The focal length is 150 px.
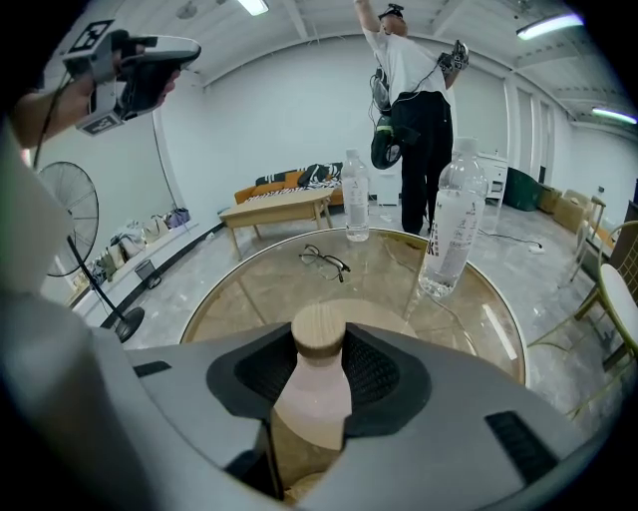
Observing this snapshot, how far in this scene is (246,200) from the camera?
213.7 centimetres

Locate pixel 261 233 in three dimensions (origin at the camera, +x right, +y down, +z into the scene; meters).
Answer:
(-0.777, -0.240, 1.932)

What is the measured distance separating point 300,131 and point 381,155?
5.442ft

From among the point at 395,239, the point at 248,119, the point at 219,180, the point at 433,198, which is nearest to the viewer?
the point at 395,239

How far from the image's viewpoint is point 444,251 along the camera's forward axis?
6.41 inches

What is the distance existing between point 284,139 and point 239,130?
860 mm

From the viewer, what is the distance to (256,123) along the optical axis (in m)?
1.927

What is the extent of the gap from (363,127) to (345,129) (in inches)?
10.62

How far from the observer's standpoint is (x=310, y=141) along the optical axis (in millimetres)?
2038

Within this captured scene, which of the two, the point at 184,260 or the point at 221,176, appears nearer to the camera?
the point at 184,260

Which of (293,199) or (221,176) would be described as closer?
(293,199)

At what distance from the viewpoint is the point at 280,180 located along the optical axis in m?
2.355

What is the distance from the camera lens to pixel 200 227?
2.051 meters

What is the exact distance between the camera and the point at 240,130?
1.992 m

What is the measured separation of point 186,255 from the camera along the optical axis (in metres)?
1.741

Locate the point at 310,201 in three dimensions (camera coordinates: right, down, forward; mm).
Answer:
(-58, -312, 915)

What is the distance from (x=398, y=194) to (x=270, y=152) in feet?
6.938
